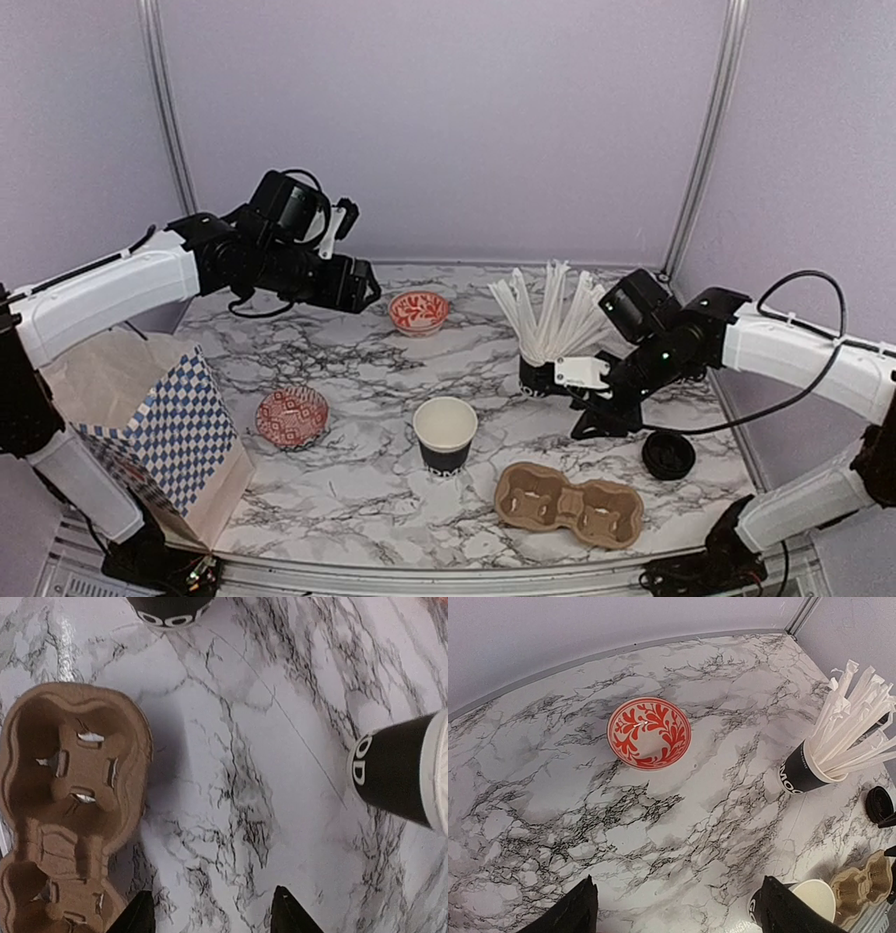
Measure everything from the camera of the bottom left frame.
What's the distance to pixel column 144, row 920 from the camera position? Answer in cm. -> 7.7cm
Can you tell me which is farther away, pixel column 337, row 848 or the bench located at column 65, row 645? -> pixel column 337, row 848
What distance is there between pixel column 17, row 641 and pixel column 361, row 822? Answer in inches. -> 13.5in
